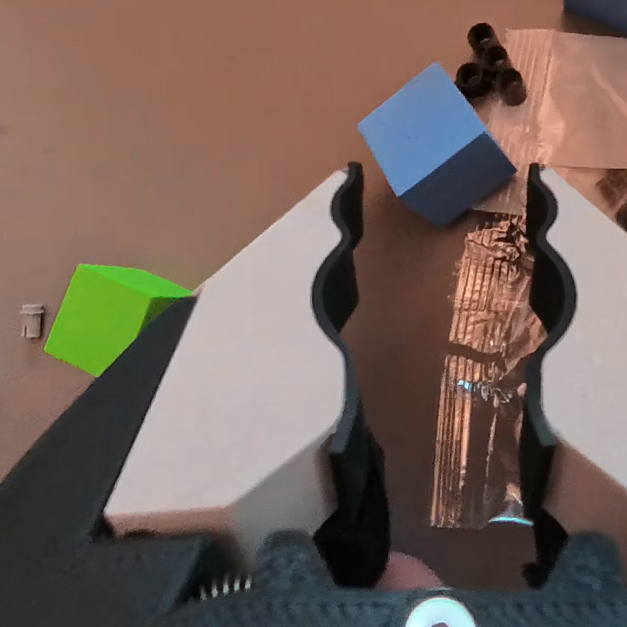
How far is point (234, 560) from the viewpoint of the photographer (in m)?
0.07

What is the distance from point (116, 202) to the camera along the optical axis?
7.86 inches

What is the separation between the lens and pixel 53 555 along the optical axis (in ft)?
0.23

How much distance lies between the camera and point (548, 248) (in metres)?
0.10

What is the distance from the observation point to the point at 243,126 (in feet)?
0.60

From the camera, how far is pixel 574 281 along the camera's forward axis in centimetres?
8.8

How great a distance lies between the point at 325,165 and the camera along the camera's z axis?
0.560 feet

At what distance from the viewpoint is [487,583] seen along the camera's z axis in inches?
6.02
